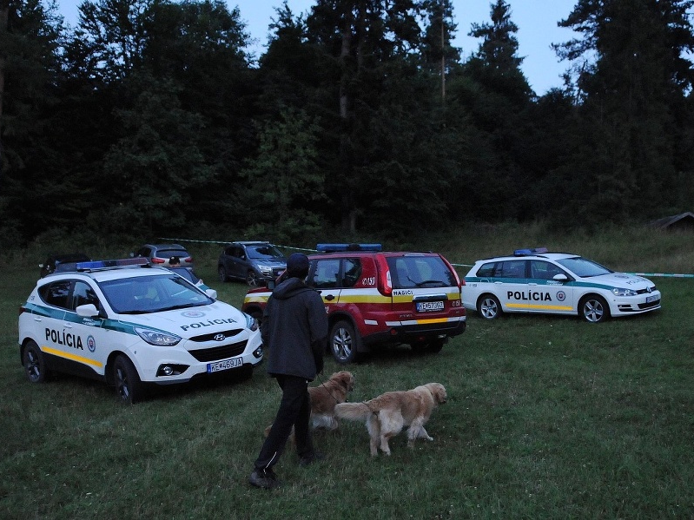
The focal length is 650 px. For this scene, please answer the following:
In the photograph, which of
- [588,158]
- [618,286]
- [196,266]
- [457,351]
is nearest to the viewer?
[457,351]

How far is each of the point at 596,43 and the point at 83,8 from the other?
3244cm

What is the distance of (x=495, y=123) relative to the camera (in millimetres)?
58644

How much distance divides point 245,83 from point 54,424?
4231 cm

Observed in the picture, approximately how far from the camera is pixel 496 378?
849cm

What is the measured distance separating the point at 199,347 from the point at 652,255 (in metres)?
20.9

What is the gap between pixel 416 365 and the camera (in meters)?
9.74

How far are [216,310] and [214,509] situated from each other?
4.35 metres

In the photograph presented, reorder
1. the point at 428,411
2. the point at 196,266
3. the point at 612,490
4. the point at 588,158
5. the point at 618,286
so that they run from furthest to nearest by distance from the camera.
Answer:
the point at 588,158 → the point at 196,266 → the point at 618,286 → the point at 428,411 → the point at 612,490

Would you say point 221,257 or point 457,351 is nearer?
point 457,351

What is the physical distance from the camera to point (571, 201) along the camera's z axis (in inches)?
1616

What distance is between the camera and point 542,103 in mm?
58330

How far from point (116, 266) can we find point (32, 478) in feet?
16.0

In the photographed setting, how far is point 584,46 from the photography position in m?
44.7

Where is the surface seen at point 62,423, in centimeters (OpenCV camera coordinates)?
(-311, 178, 717)

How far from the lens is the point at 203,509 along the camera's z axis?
4724 millimetres

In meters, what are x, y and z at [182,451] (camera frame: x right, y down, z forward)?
(-1.50, 1.75, 5.97)

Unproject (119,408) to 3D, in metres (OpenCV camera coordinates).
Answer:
(-2.71, 1.77, 7.80)

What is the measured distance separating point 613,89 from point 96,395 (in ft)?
133

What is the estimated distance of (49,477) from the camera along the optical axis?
5.53 metres

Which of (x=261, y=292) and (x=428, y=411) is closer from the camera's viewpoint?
(x=428, y=411)

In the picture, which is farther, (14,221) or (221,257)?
(14,221)

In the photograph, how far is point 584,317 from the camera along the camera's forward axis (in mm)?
13574
